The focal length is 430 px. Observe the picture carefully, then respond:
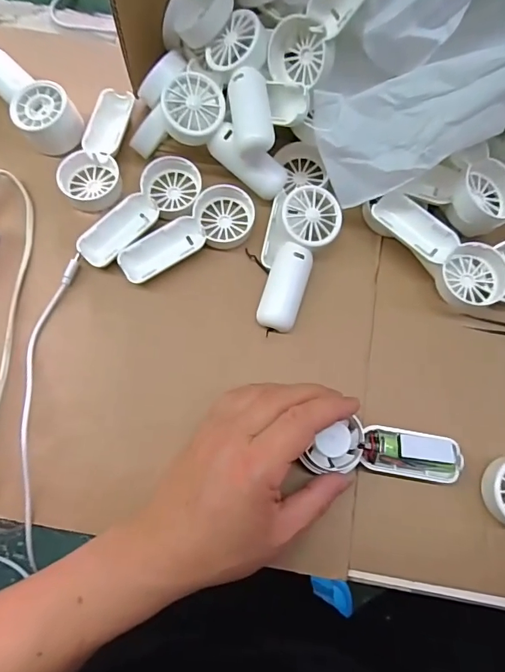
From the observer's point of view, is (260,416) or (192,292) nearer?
(260,416)

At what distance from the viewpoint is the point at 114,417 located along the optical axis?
0.32m

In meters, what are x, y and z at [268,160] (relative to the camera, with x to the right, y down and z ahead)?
(0.012, -0.136, 0.336)

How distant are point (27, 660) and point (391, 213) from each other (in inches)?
14.21

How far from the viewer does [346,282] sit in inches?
13.47

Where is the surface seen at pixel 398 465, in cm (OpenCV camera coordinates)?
(9.9, 8.8, 29.4)

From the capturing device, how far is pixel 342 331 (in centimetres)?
33.2

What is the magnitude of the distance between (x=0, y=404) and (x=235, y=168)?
243 millimetres

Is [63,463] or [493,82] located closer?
[493,82]

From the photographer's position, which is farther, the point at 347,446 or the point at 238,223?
the point at 238,223

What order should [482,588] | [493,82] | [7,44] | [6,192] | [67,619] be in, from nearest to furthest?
[67,619]
[493,82]
[482,588]
[6,192]
[7,44]

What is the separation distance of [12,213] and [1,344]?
0.363ft

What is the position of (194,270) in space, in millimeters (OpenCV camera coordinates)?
(-46, -52, 346)

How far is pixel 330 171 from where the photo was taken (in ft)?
1.06

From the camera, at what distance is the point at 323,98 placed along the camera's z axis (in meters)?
0.32

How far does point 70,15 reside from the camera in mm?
417

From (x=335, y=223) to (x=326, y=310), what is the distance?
0.217ft

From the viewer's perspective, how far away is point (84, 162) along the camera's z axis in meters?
0.36

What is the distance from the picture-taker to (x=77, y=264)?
33.3cm

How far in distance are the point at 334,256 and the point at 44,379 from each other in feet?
0.79

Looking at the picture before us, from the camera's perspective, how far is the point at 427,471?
0.956ft

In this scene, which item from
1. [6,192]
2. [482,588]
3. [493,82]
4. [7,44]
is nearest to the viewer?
[493,82]

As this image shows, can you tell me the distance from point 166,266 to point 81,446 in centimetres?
14.7
